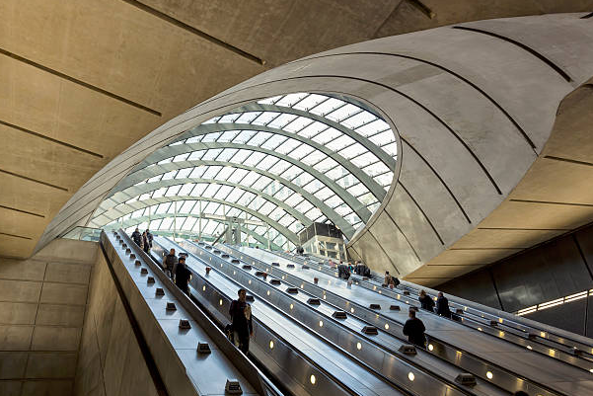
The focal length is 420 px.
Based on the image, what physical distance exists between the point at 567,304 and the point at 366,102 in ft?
39.0

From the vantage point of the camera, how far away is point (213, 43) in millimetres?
5541

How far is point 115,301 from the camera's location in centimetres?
876

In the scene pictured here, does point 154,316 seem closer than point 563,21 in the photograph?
Yes

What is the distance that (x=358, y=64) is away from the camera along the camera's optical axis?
12.1 m

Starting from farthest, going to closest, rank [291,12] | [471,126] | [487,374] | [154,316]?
[471,126]
[487,374]
[154,316]
[291,12]

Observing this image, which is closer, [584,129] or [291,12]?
[291,12]

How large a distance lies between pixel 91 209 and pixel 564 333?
16.4m

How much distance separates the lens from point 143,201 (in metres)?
40.3

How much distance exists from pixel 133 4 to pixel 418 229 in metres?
17.7

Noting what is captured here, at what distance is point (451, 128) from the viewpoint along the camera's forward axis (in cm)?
1529

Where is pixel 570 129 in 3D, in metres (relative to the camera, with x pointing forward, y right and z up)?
(10.46, 6.89, 1.71)

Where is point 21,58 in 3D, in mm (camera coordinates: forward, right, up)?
(5593, -3679, 1860)

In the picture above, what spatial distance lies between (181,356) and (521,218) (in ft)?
48.6

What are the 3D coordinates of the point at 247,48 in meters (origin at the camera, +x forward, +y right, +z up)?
(5.70, -0.67, 2.03)

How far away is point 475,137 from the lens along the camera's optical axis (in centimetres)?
1453

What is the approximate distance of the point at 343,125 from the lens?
28.7 m

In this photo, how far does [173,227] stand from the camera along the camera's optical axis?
47368 millimetres

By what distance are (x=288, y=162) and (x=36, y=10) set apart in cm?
3209

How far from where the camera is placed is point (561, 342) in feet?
33.0

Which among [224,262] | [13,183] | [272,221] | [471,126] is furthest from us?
[272,221]

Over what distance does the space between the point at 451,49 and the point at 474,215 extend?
25.1ft

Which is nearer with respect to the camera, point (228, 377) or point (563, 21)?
point (228, 377)
